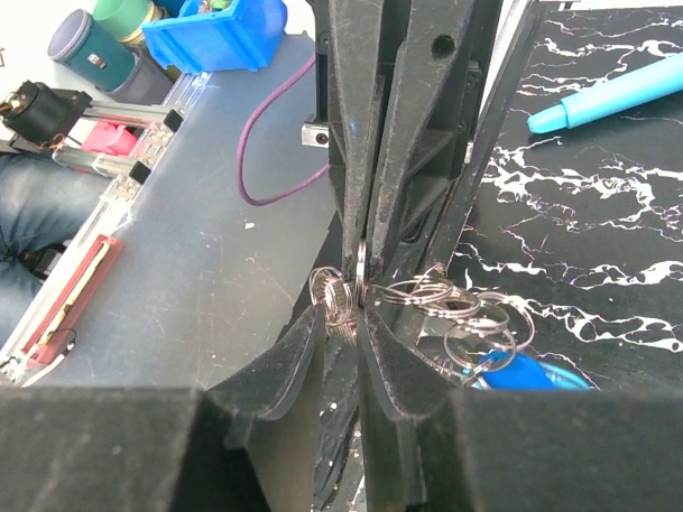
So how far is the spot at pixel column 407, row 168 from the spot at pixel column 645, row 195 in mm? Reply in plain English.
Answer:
They're about 369 mm apart.
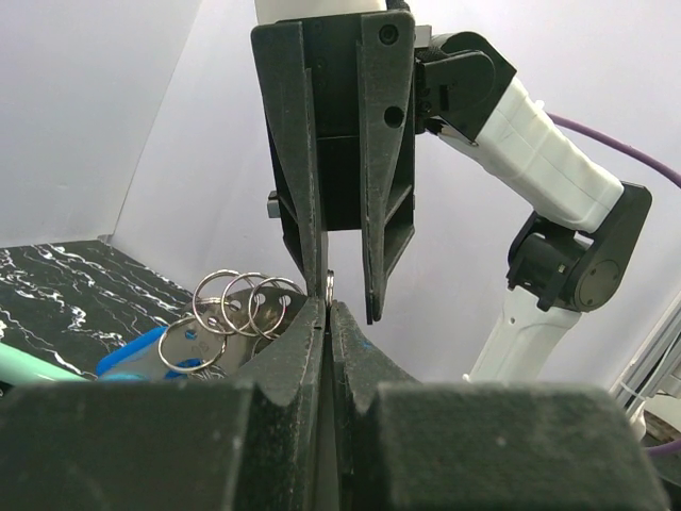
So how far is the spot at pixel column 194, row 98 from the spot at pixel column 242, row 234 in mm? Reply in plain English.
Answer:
They're about 298 mm apart.
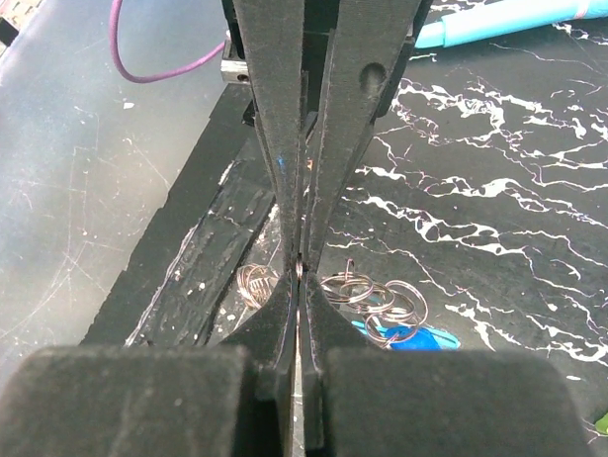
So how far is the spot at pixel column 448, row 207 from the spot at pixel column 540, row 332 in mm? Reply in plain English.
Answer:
They're about 139 mm apart.
